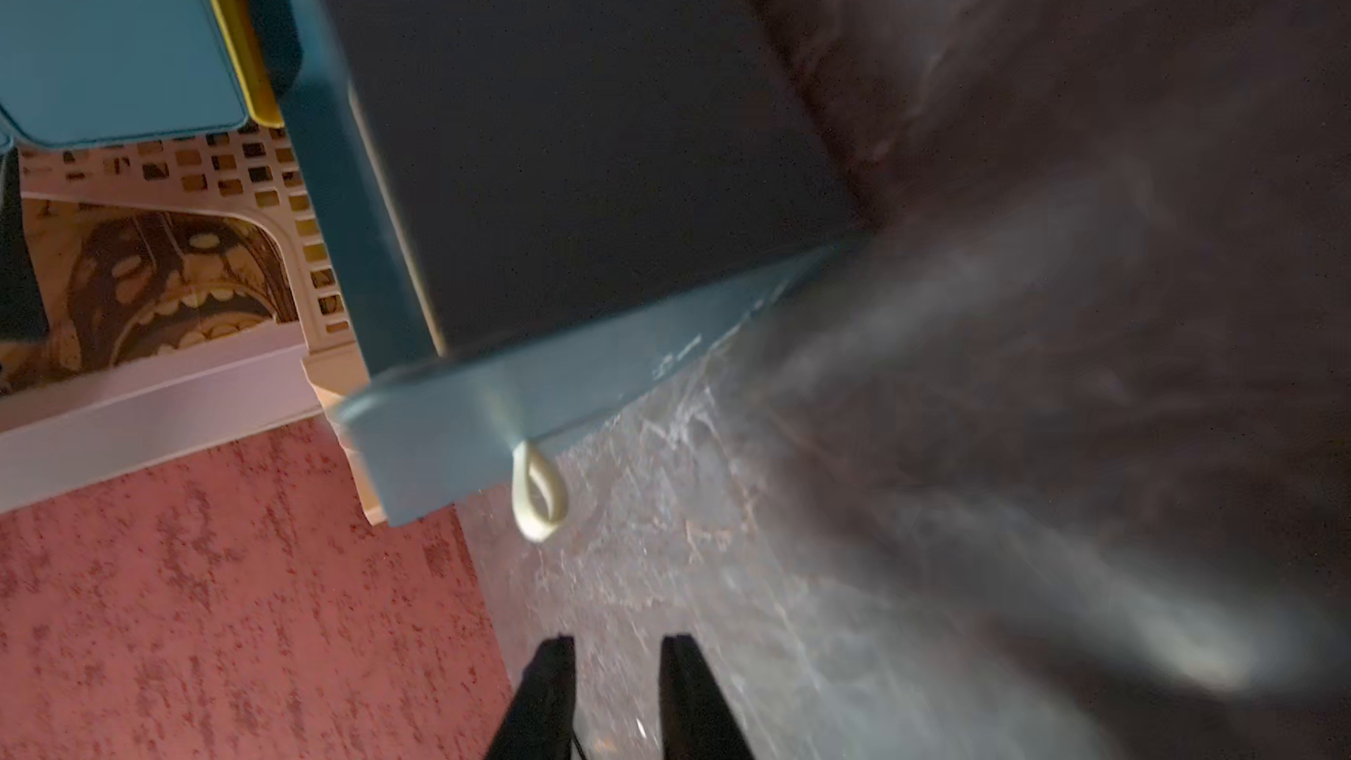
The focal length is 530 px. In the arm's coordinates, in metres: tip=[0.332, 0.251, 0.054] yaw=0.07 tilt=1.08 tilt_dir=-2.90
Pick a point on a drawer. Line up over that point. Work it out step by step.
Drawer: at (88, 41)
Where the gripper would land: (783, 569)
Offset right in the image ≈ -0.210 m
Offset up in the image ≈ 0.078 m
Image right, in the arm's axes = (cos(yaw), sin(yaw)) = (cos(0.07), sin(0.07)) = (0.998, 0.070)
Image up, in the arm's axes = (-sin(yaw), cos(yaw)) = (-0.070, 0.998)
Move = offset right * image right + offset up * image up = -0.210 * (0.998, 0.070) + 0.078 * (-0.070, 0.998) = (-0.215, 0.063) m
New position = tip + move = (0.332, 0.251) + (-0.215, 0.063) = (0.117, 0.314) m
Length of the move = sqrt((-0.215)^2 + 0.063^2) = 0.224 m
Lined up before the move (within 0.02 m)? 0.224 >= 0.02, so no
